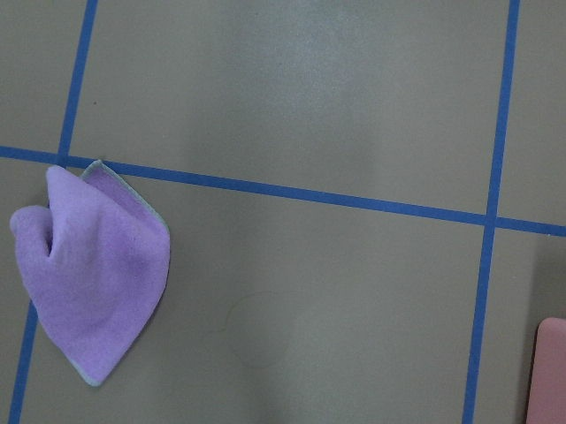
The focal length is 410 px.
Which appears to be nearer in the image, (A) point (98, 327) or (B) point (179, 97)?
(A) point (98, 327)

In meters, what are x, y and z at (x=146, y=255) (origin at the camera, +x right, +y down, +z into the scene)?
(-0.115, 0.038, 0.341)

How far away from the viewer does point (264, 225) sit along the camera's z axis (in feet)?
1.231

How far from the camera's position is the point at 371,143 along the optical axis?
38.2cm

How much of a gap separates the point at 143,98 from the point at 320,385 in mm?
309

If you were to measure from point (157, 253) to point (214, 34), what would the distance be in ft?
0.692

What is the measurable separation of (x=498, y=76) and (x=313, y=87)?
176mm

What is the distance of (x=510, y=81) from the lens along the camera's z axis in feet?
1.272

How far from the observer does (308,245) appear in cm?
37.5

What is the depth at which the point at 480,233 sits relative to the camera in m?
0.379

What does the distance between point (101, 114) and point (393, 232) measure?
0.957 feet

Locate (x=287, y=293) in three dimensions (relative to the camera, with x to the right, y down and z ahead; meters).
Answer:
(0.003, 0.076, 0.372)

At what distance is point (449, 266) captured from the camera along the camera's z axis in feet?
1.236

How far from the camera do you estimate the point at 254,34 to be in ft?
1.264

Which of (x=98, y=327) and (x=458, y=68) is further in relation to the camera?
(x=458, y=68)

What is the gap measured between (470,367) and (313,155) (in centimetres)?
24.1

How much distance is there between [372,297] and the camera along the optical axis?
0.374 m

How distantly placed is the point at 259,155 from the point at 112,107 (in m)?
0.143

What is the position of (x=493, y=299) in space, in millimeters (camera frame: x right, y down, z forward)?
(192, 82, 376)

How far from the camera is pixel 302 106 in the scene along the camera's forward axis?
15.05 inches

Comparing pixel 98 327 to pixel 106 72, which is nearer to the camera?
pixel 98 327
